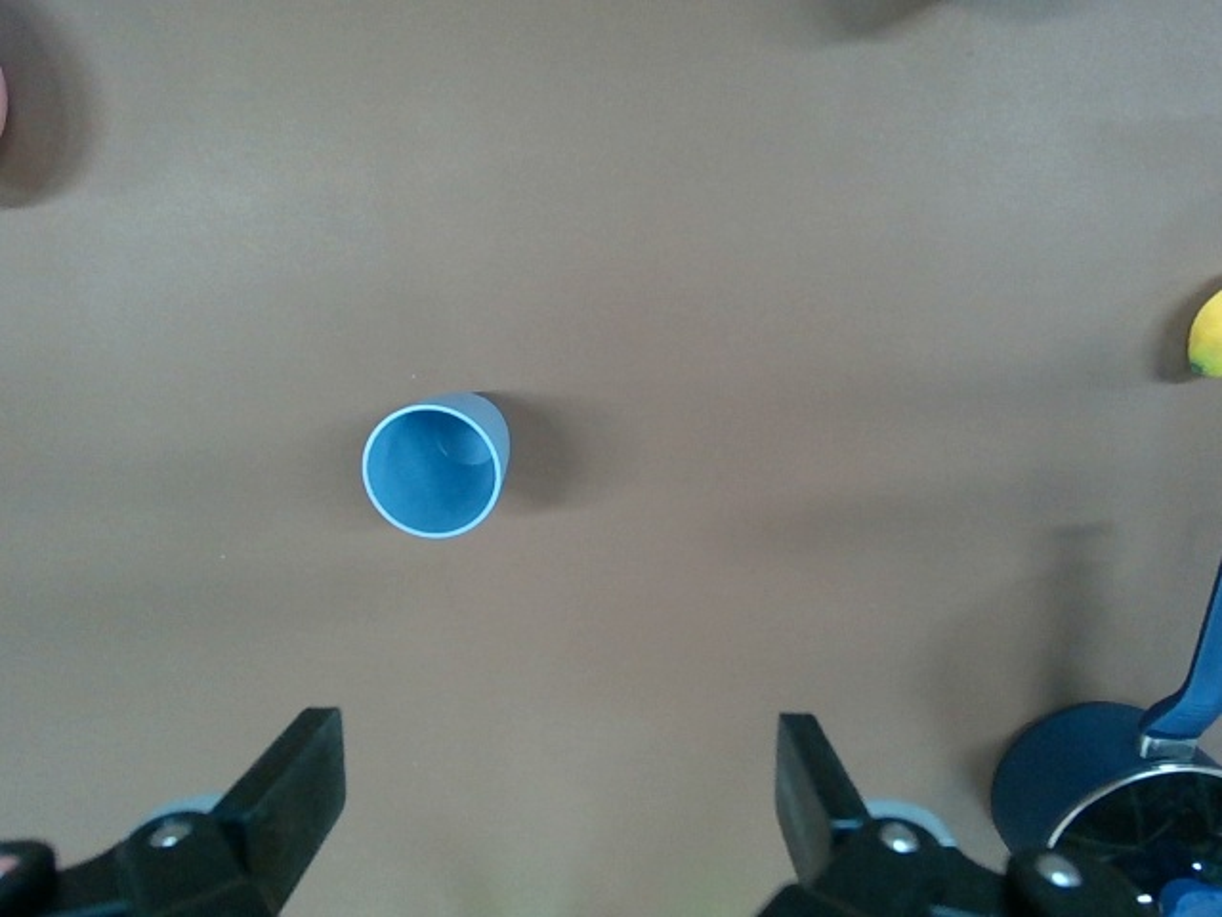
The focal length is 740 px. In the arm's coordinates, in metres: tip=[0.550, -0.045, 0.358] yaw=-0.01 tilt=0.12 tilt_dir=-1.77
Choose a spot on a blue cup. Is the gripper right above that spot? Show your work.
Blue cup: at (434, 463)
Where the gripper would land: (606, 425)
Offset right in the picture ~ -0.118 m
Offset up in the picture ~ -0.021 m
Picture right, in the arm's axes = (cos(yaw), sin(yaw)) = (cos(-0.01), sin(-0.01)) = (1.000, -0.010)
Picture up, in the arm's axes = (-sin(yaw), cos(yaw)) = (0.010, 1.000)
Move = offset right * picture right + offset up * picture up = -0.118 * (1.000, -0.010) + (-0.021) * (0.010, 1.000) = (-0.118, -0.020) m
New position = tip + move = (0.550, -0.045) + (-0.118, -0.020) = (0.432, -0.065) m
Length of the move = sqrt((-0.118)**2 + (-0.020)**2) = 0.120 m
Lined up (within 0.02 m)? 0.120 >= 0.02, so no
